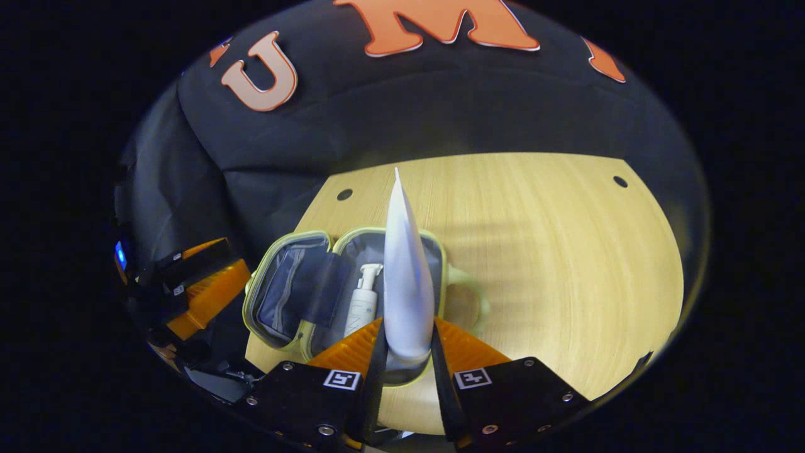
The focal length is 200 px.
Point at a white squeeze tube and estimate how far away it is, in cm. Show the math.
Location: (406, 271)
Edge pixels: (383, 267), (428, 267)
Size in the image = 428 - 383 = 45 px
Physical size ≈ 2.4 cm
Distance from the camera = focal length · physical size / size in the image = 200 · 2.4 / 45 = 10.7 cm
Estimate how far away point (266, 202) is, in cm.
64.0
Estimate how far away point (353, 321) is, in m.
0.28
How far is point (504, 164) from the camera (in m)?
0.50
